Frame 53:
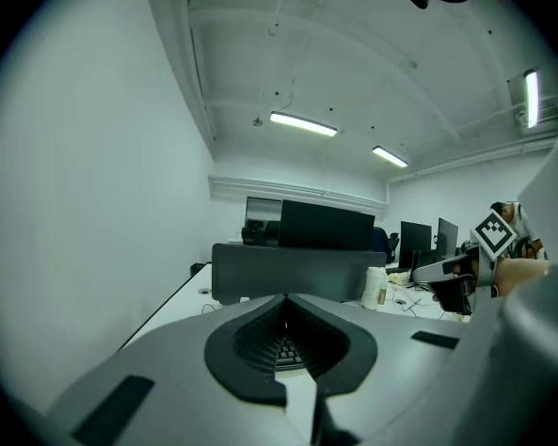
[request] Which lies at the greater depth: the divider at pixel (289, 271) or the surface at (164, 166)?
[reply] I'd go with the surface at (164, 166).
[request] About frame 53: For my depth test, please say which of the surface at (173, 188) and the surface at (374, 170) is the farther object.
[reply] The surface at (374, 170) is further away.
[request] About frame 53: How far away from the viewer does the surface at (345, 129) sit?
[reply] Approximately 9 feet.
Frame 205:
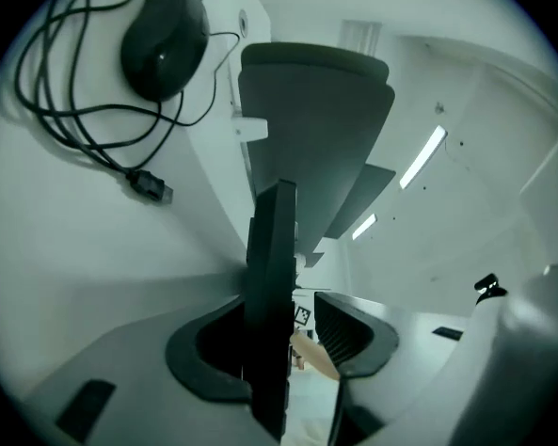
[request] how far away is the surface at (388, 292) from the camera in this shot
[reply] Approximately 9 feet.
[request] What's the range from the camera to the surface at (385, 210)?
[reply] Roughly 10 feet from the viewpoint.
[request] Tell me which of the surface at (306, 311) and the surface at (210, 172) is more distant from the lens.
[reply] The surface at (306, 311) is further.
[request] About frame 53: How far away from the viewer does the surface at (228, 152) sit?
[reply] 11 feet.
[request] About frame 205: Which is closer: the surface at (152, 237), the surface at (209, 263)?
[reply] Pretty sure it's the surface at (152, 237).
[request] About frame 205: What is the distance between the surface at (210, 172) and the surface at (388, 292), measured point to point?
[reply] Looks like 14 feet.
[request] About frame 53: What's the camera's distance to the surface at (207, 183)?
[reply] 10 feet from the camera.
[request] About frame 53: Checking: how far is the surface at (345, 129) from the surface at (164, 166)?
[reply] About 11 feet apart.
